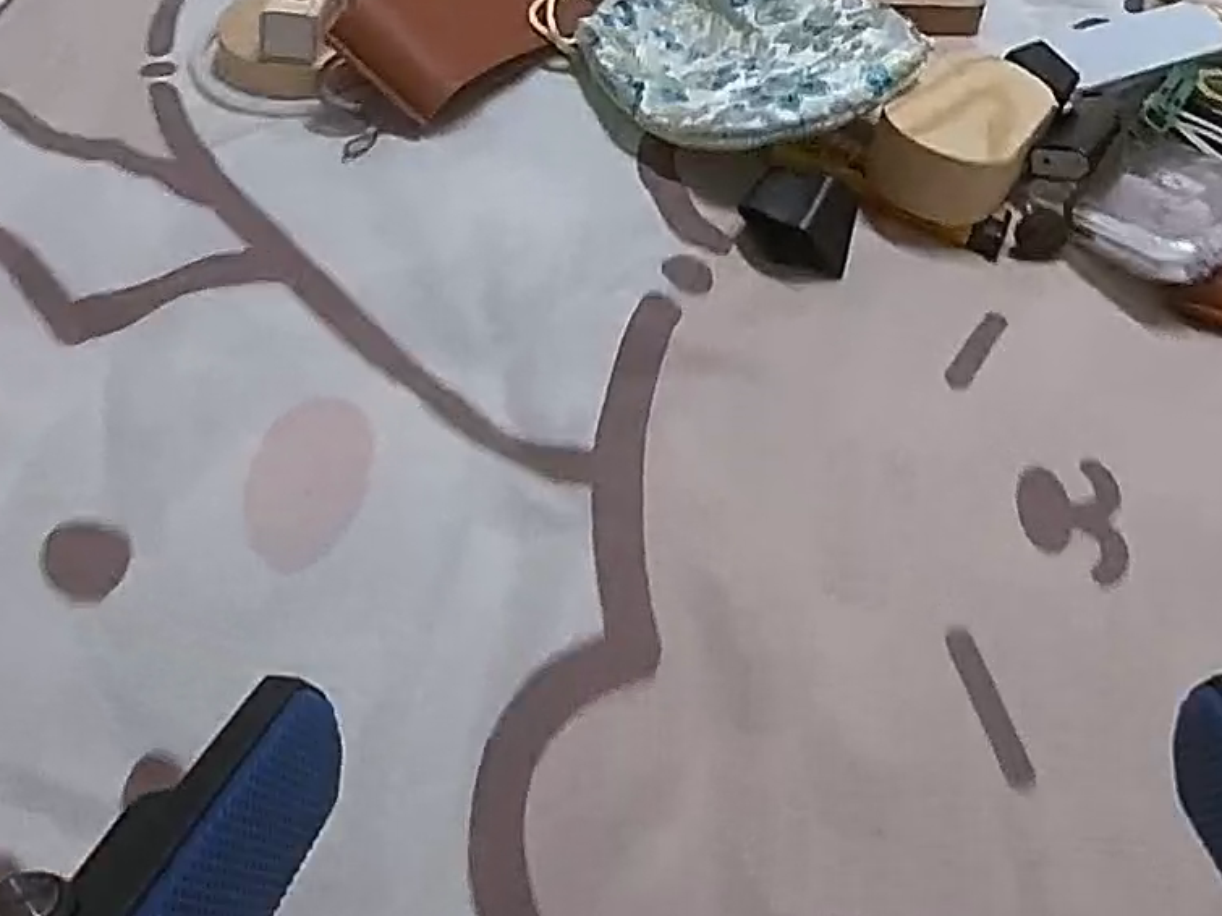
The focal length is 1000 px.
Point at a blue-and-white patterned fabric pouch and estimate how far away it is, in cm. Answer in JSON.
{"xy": [759, 49], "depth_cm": 30.9}
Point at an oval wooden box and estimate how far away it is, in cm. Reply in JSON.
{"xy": [960, 141], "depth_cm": 27.7}
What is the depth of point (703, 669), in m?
0.197
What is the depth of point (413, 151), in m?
0.276
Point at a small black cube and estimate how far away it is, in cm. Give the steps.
Position in the image: (798, 220)
Edge pixels: (738, 205), (854, 232)
Apparent size = sqrt((854 - 738)**2 + (232 - 205)**2) = 119 px
Actual size ~ 3.4 cm
Distance = focal length * actual size / apparent size = 1000 * 3.4 / 119 = 28.6 cm
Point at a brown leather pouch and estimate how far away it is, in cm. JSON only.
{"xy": [434, 36], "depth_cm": 28.3}
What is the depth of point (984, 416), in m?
0.250
